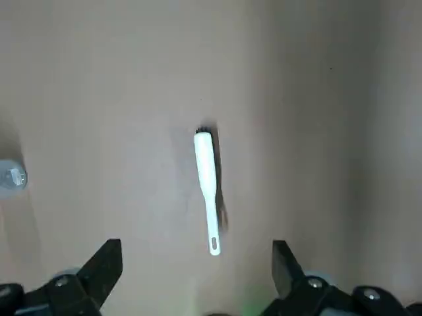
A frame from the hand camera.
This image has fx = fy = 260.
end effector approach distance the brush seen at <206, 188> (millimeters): 415
